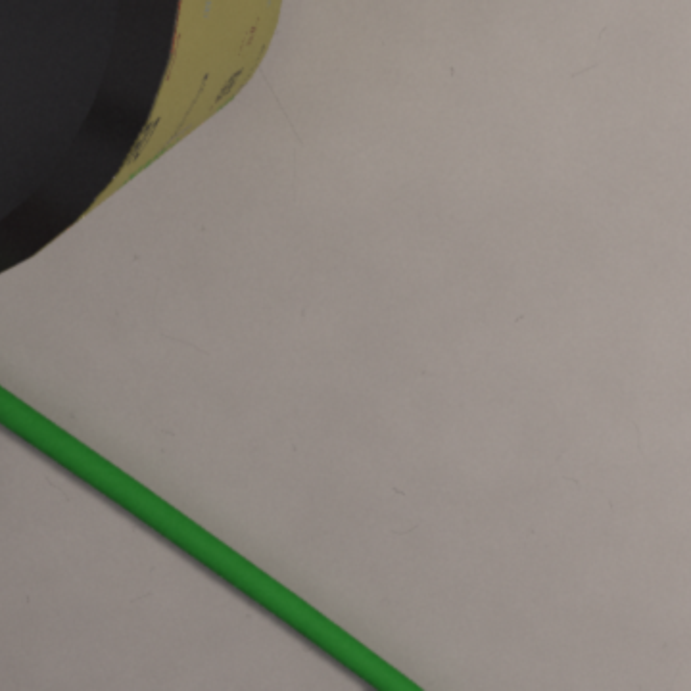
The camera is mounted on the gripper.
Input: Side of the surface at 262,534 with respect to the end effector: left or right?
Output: left
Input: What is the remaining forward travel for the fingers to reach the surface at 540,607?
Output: 123 mm
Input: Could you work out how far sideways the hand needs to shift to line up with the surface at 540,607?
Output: right: 52 mm
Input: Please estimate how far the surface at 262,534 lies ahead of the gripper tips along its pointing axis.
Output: 124 mm
